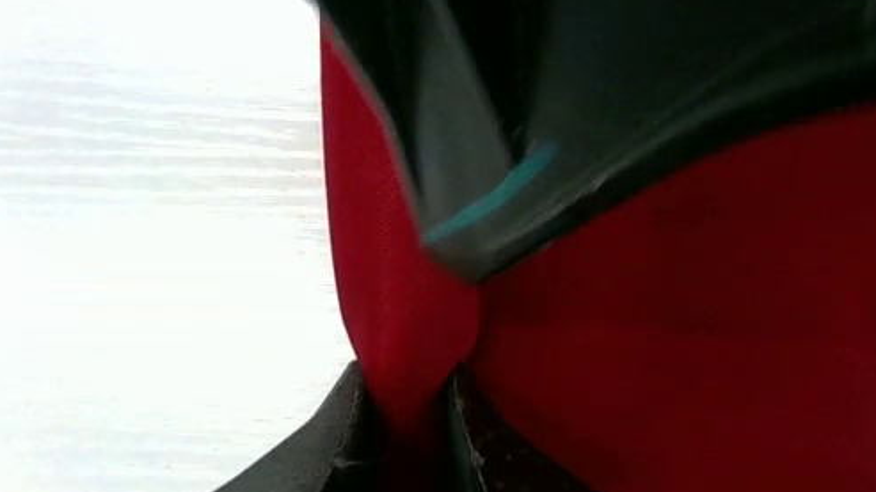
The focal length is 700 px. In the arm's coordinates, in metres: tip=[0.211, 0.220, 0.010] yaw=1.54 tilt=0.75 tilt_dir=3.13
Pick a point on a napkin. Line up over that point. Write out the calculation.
Napkin: pixel (740, 331)
Spot straight below the gripper: (407, 375)
Error right in the picture ≈ 0.073 m
Error up in the picture ≈ 0.007 m
Picture right, in the arm's axes = (cos(yaw), sin(yaw)) = (cos(1.54), sin(1.54)) = (0.031, 1.000)
Picture up, in the arm's axes = (-sin(yaw), cos(yaw)) = (-1.000, 0.031)
Move = error right × picture right + error up × picture up = 0.073 × (0.031, 1.000) + 0.007 × (-1.000, 0.031) = (-0.005, 0.073) m
Goal = tip + move = (0.211, 0.220) + (-0.005, 0.073) = (0.206, 0.293) m
Distance to move = √((-0.005)² + 0.073²) = 0.073 m
Lined up to begin with (within 0.02 m)? 0.073 ≥ 0.02, so no
